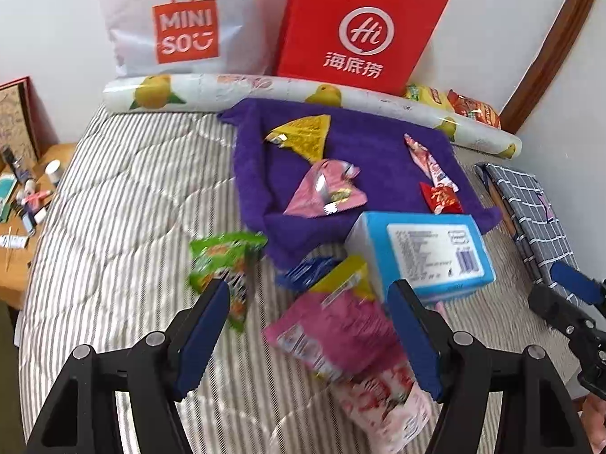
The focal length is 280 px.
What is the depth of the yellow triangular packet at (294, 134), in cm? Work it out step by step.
Actual span ≈ 7.0 cm
Endpoints: (271, 130), (326, 140)
Span in the image = √((326 − 271)² + (140 − 130)²) = 56 px
Depth = focal length × actual span / span in the image = 280 × 7.0 / 56 = 35.0 cm
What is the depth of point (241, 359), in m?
0.20
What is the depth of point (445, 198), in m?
0.36
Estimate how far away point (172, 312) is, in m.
0.21
